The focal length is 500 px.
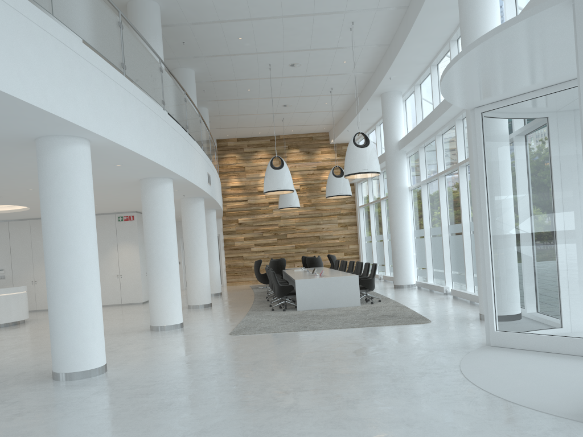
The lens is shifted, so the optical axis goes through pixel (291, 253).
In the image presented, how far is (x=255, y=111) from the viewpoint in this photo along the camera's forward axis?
744 inches

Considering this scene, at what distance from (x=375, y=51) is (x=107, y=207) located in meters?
8.98

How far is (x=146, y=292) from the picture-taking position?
56.5ft

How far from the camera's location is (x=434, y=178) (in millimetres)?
13824

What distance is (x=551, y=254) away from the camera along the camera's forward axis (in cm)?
597

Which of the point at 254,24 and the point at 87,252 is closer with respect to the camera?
the point at 87,252

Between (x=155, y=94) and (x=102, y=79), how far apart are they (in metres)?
2.36

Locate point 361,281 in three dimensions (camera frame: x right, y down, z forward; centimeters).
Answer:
(168, 67, 1209)

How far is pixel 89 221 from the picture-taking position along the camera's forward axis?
21.6 ft

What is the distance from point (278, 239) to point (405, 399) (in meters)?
18.6

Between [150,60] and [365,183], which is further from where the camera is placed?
[365,183]

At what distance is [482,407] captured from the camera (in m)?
4.28

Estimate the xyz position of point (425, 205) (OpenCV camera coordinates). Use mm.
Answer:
(3970, -1421, 15013)

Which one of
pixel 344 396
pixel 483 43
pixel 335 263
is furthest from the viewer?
pixel 335 263

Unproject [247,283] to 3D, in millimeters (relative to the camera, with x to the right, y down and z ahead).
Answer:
(-1985, 1377, 23015)

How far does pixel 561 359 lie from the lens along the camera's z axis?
5652 mm

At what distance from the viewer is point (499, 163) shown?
6.40 metres

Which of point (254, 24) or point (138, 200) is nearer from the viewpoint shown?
point (254, 24)

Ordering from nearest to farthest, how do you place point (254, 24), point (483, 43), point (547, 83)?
point (483, 43), point (547, 83), point (254, 24)

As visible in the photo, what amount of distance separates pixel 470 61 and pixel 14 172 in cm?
749

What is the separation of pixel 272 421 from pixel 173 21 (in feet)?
32.4

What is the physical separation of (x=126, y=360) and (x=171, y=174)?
4.02 meters

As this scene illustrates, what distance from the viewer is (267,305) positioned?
13.5m
